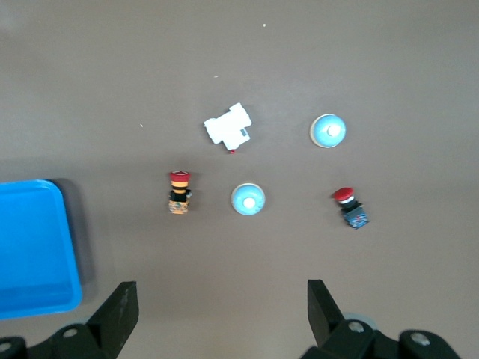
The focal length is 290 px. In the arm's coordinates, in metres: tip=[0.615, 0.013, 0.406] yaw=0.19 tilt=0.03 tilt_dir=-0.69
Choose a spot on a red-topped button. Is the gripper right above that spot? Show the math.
Red-topped button: at (341, 194)
Where the gripper would land: (229, 182)
Gap right in the picture: about 0.215 m
Gap up in the picture: about -0.026 m
Picture right, in the arm's axes = (cos(yaw), sin(yaw)) = (cos(0.19), sin(0.19)) = (0.982, 0.189)
Picture up, in the arm's axes = (-sin(yaw), cos(yaw)) = (-0.189, 0.982)
Move = gap right * picture right + gap up * picture up = 0.215 * (0.982, 0.189) + (-0.026) * (-0.189, 0.982) = (0.216, 0.015) m
Goal = tip + move = (0.615, 0.013) + (0.216, 0.015) = (0.831, 0.028) m
Distance to move = sqrt(0.216^2 + 0.015^2) = 0.217 m
Lined up (within 0.02 m)? 0.217 >= 0.02, so no
